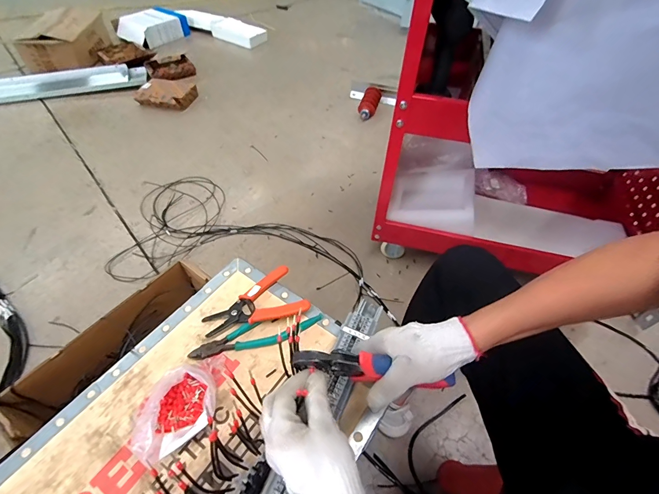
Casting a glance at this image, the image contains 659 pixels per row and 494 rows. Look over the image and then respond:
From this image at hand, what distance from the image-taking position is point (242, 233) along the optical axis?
44.84 inches

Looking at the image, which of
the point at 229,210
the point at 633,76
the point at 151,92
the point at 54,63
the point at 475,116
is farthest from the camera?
the point at 54,63

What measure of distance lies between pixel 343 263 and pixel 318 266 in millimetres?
82

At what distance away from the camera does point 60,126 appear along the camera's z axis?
1546 millimetres

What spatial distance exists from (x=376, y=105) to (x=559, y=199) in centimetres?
92.4

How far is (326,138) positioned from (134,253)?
925 millimetres

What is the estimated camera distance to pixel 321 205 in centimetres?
125.6

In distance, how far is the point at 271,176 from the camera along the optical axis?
53.31 inches

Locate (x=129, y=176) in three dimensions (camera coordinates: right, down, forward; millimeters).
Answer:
(-770, -270, 1307)

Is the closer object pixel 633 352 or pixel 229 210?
pixel 633 352

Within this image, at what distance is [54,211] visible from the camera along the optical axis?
1183mm

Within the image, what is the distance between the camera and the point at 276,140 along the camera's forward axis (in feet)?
4.982

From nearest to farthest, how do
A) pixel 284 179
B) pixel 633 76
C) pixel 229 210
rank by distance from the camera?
pixel 633 76
pixel 229 210
pixel 284 179

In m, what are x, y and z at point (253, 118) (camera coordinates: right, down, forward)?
(-0.366, -0.623, 1.635)

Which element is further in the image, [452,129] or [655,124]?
[452,129]

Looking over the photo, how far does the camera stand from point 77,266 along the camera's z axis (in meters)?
1.028

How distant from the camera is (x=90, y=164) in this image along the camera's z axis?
1356 mm

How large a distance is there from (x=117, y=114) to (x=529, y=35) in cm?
178.4

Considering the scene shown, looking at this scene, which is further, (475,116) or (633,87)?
(475,116)

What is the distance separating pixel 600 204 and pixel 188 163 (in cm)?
148.0

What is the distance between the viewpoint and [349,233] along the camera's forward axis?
117.4cm

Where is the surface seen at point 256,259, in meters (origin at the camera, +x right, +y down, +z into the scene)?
(-0.233, 0.041, 1.084)

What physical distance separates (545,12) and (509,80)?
10.1 centimetres
